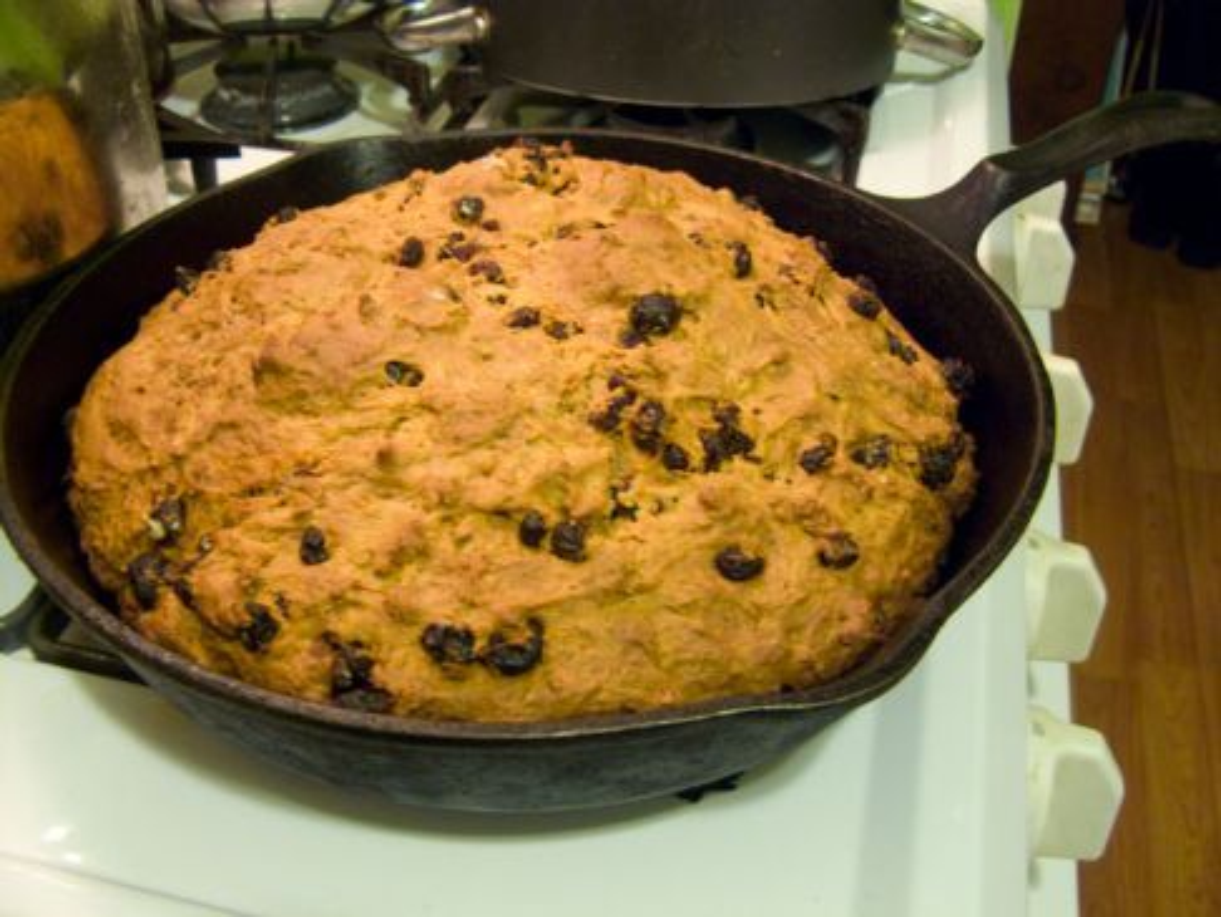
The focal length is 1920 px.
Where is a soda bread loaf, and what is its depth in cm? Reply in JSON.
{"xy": [523, 453], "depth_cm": 52.8}
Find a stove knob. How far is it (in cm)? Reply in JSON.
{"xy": [1071, 790], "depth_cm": 57.4}
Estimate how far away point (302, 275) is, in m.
0.579
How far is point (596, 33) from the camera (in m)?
0.748
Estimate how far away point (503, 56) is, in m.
0.779
